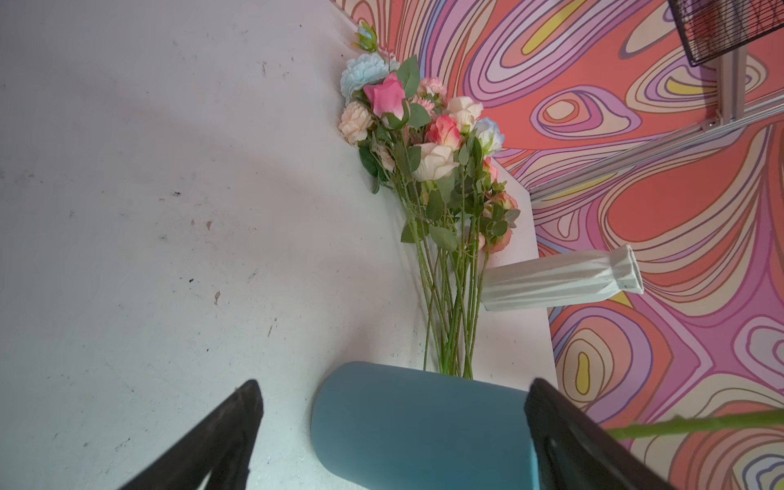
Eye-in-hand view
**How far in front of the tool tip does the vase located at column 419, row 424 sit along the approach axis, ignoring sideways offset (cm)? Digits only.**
6

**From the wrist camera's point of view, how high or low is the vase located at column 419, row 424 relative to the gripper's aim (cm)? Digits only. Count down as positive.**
+11

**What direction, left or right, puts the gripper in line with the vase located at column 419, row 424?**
right

